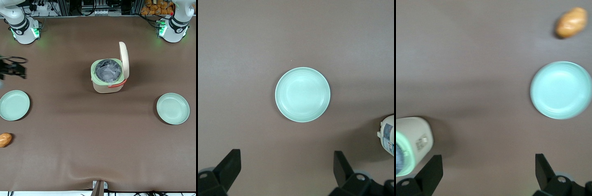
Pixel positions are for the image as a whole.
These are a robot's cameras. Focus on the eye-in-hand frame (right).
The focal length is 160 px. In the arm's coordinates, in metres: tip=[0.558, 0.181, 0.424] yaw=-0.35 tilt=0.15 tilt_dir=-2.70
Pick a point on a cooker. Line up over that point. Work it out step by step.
Cooker: pixel (396, 147)
Where the gripper would land: (510, 85)
Gap right in the image ≈ -0.328 m
Gap up in the image ≈ -0.153 m
Image right, in the arm's axes = (cos(yaw), sin(yaw)) = (cos(-0.35), sin(-0.35)) = (0.939, -0.343)
Image up, in the arm's axes = (-sin(yaw), cos(yaw)) = (0.343, 0.939)
Move = gap right * image right + gap up * image up = -0.328 * (0.939, -0.343) + (-0.153) * (0.343, 0.939) = (-0.360, -0.031) m
Goal = tip + move = (0.558, 0.181) + (-0.360, -0.031) = (0.198, 0.150) m
Distance to move = sqrt((-0.360)^2 + (-0.031)^2) = 0.361 m
Already lined up (within 0.02 m)? 0.361 >= 0.02, so no
